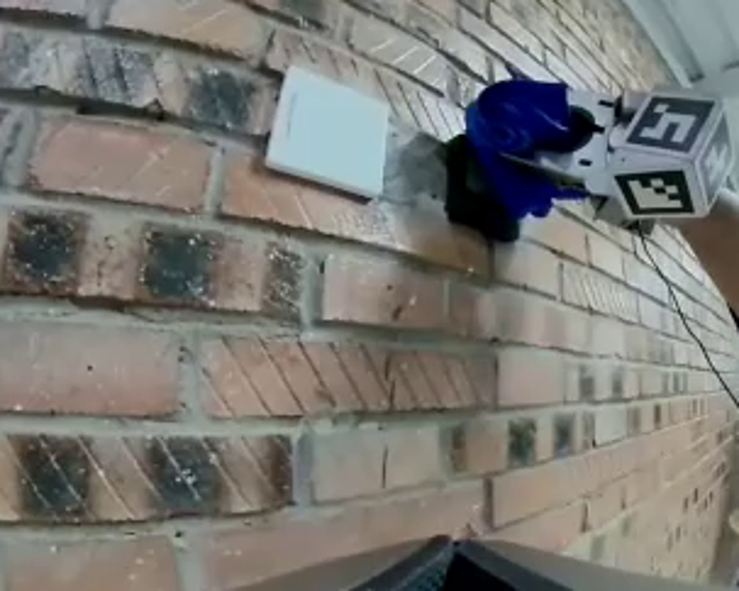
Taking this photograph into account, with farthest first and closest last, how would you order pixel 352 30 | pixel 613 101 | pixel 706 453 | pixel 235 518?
pixel 706 453 → pixel 352 30 → pixel 613 101 → pixel 235 518

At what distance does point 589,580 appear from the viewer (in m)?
0.061

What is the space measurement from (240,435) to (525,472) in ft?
0.927

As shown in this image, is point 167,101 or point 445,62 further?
point 445,62

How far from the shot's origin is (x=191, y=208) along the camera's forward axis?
0.229 metres

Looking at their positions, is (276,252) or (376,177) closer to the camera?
(276,252)

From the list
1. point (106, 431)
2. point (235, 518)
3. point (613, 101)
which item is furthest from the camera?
point (613, 101)

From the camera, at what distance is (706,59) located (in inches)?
53.33

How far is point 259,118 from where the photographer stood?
260mm

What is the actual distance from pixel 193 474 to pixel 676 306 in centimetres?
89.1

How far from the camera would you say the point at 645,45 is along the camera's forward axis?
906 millimetres

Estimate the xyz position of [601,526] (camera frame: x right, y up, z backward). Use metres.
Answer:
(0.320, -0.323, -0.387)

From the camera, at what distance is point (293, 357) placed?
0.243 meters

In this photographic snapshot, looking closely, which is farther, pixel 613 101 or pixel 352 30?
pixel 352 30

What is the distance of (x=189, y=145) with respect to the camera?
0.234 meters

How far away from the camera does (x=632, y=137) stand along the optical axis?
8.65 inches

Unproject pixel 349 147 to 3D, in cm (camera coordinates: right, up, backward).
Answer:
(-1.7, 11.3, -28.1)

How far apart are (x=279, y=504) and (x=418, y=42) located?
43.2 cm

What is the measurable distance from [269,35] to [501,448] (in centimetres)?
41.3

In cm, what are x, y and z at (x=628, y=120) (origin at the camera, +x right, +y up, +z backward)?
(19.4, 14.7, -23.8)

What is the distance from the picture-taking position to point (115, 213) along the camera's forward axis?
8.14 inches

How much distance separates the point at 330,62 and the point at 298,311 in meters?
0.212

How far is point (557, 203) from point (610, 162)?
0.210 meters
